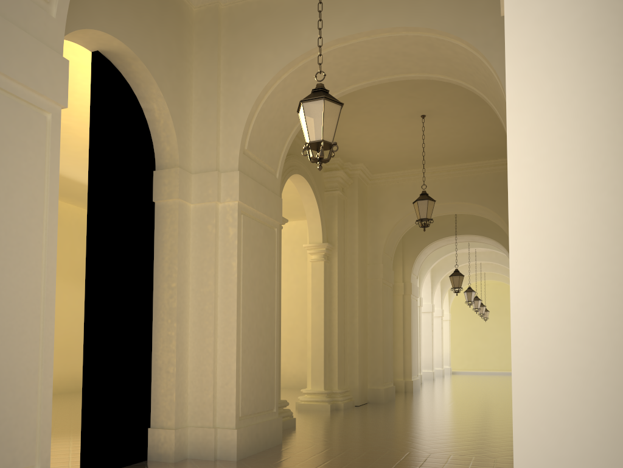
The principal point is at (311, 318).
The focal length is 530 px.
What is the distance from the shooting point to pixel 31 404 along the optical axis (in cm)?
424

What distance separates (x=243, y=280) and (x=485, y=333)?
35037mm

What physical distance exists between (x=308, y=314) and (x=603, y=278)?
12518 mm

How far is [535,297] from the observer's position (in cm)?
184

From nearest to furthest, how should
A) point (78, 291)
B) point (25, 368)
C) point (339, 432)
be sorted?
point (25, 368), point (339, 432), point (78, 291)

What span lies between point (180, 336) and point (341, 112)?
6.69 m

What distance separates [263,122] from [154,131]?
1.56 meters

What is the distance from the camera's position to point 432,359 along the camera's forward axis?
92.1 feet

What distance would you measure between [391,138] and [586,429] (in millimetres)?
12055

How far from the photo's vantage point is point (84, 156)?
47.0 ft

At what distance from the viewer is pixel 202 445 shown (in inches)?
287

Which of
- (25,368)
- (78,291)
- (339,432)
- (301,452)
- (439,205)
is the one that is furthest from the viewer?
(78,291)

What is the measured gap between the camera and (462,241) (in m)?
20.0

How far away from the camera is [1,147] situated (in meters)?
4.04

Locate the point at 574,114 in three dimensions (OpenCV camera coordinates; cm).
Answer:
(90, -70, 183)

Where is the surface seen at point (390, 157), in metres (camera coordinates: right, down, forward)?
(2.10, -4.27, 14.10)

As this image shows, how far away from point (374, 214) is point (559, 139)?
14.0m

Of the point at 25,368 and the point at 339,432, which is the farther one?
the point at 339,432

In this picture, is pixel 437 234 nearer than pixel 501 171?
No

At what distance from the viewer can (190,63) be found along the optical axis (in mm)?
7679

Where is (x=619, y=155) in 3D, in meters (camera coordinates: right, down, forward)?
(1.02, -0.54, 1.77)

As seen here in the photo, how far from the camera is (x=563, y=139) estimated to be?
6.02 ft

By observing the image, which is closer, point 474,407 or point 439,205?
point 474,407
